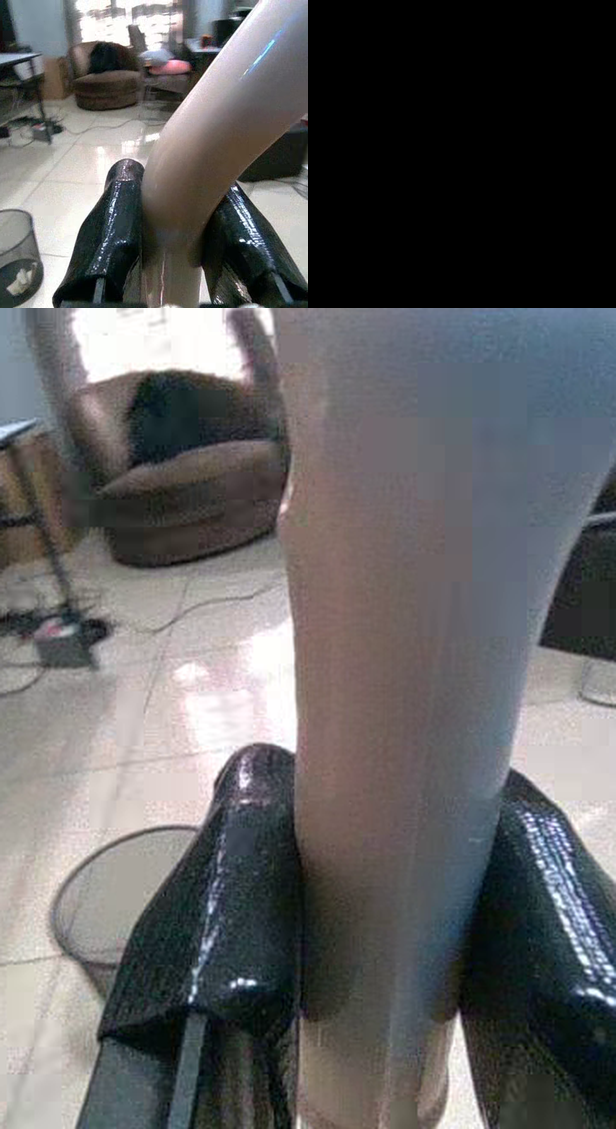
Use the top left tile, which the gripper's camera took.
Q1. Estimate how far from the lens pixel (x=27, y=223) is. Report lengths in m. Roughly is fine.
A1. 0.85

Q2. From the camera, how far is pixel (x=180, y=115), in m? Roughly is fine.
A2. 0.06

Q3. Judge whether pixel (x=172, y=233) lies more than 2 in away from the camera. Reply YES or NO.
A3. YES

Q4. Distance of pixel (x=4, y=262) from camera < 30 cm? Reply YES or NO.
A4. NO

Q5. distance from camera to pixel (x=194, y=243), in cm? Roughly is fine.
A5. 7

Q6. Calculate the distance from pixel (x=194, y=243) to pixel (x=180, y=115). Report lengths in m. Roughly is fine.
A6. 0.03

